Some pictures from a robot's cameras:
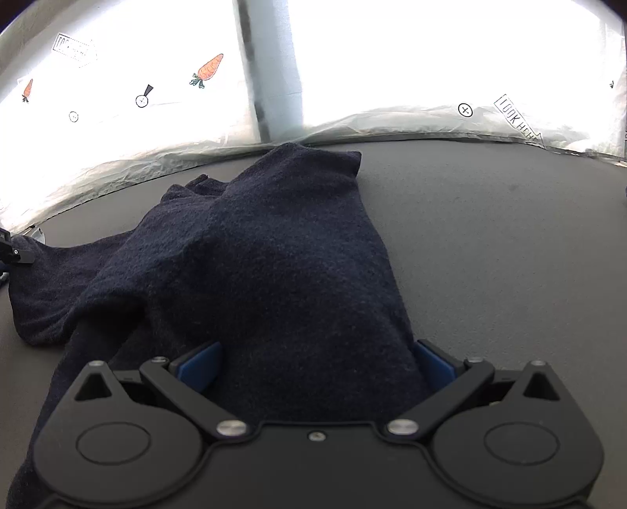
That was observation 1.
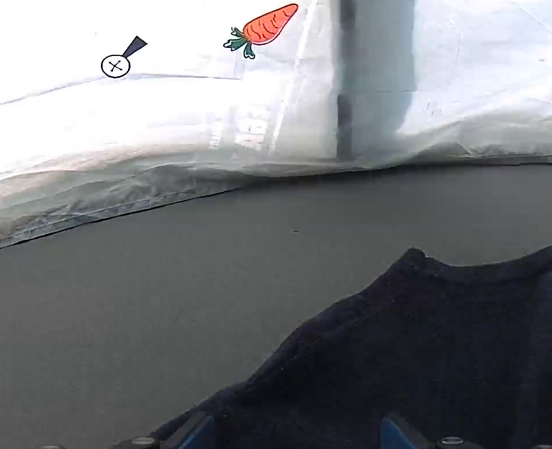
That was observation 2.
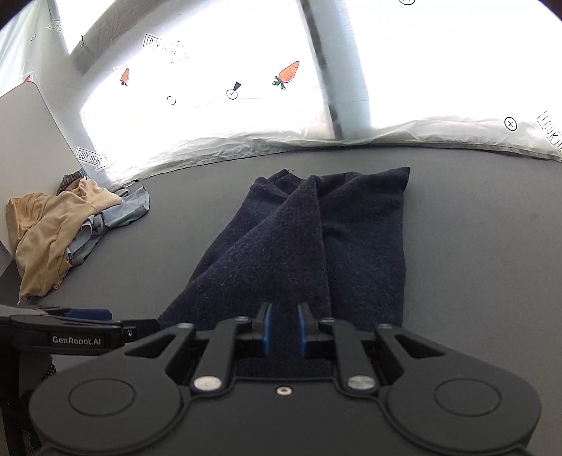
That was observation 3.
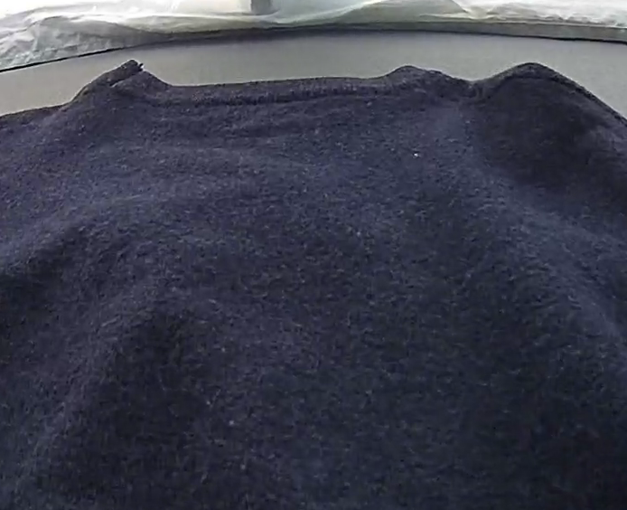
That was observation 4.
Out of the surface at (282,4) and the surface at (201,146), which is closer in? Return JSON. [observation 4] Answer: {"result": "surface at (201,146)"}
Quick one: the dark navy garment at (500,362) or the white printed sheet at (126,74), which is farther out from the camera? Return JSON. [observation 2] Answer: {"result": "white printed sheet"}
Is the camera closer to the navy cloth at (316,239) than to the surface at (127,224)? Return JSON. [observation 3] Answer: {"result": true}
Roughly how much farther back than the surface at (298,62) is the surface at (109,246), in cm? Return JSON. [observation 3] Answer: {"result_cm": 7.7}
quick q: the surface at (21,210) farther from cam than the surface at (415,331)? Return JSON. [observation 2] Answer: {"result": true}
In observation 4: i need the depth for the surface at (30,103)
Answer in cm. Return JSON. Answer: {"result_cm": 45.4}
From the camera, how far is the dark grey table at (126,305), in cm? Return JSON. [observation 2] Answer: {"result_cm": 33.4}
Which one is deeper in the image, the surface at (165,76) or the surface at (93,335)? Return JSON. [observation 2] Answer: {"result": "surface at (165,76)"}
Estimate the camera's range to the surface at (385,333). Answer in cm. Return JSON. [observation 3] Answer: {"result_cm": 8.3}
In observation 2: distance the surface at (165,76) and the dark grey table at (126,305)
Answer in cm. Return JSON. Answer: {"result_cm": 21.8}
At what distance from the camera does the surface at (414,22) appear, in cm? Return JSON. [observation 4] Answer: {"result_cm": 47.8}
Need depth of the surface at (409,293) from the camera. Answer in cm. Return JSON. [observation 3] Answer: {"result_cm": 23.0}
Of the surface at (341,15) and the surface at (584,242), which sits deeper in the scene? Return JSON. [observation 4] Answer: {"result": "surface at (341,15)"}
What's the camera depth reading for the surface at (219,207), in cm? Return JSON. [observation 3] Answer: {"result_cm": 44.5}
